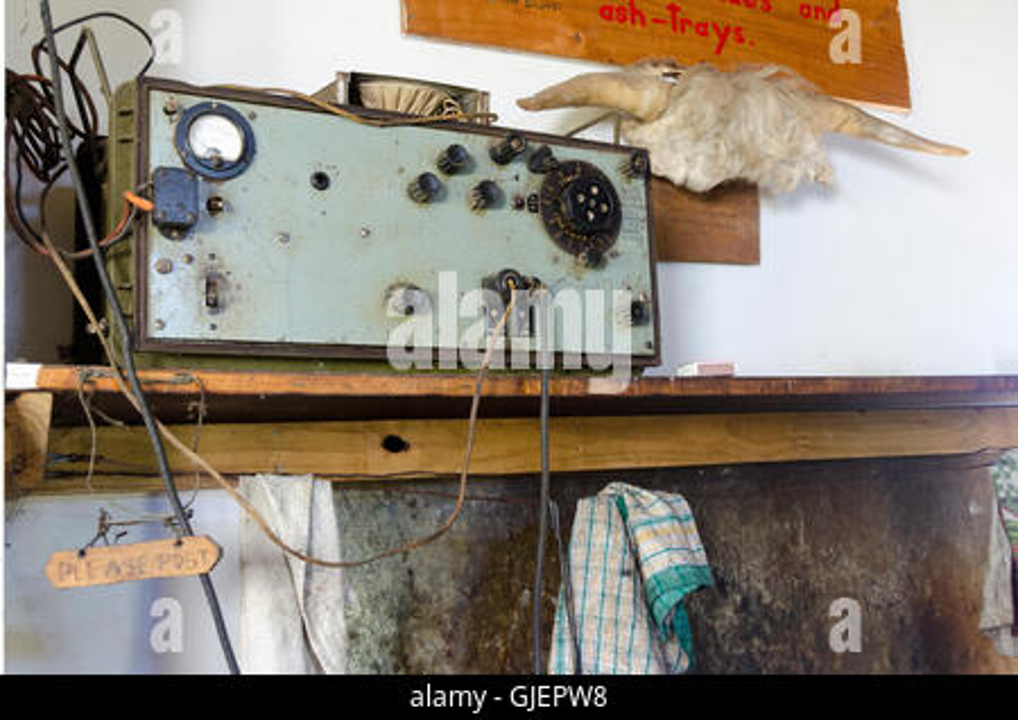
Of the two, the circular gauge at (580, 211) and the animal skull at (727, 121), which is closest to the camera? the circular gauge
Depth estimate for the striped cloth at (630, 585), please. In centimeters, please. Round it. about 175 centimeters
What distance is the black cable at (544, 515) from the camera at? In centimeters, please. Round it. about 152 centimeters
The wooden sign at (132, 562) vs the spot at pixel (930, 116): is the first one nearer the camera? yes
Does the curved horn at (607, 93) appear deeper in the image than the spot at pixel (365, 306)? yes
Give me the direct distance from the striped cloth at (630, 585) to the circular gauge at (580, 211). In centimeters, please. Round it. about 43 centimeters
